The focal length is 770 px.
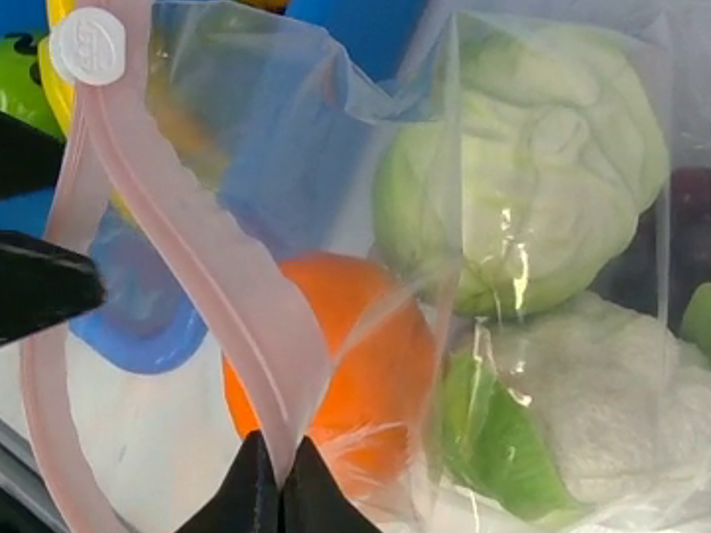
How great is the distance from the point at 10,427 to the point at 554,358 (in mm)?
495

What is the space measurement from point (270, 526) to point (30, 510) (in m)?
0.557

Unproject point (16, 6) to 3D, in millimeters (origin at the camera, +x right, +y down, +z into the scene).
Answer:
(-222, -170, 504)

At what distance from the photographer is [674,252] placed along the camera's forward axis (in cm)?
33.9

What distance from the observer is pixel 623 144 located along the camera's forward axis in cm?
25.1

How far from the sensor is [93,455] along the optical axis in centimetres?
53.7

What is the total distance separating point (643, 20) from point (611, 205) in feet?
0.517

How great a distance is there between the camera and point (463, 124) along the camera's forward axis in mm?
243

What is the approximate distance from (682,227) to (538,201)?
131 millimetres

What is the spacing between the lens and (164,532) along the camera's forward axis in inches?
19.75

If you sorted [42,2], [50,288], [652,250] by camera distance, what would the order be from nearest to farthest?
[50,288] → [652,250] → [42,2]

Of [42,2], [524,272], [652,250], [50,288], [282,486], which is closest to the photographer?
[282,486]

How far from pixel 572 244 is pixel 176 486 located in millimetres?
348

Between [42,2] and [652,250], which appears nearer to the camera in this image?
[652,250]

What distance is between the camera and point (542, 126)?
243 millimetres

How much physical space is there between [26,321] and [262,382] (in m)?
0.070

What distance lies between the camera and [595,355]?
24.8 cm

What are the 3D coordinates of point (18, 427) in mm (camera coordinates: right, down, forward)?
(-266, 127, 580)

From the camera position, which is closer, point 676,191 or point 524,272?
point 524,272

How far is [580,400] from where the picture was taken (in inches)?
9.48

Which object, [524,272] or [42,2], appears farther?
[42,2]

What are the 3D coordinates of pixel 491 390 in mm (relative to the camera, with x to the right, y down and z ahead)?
(42, 39, 243)

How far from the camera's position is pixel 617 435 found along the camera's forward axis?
239 mm
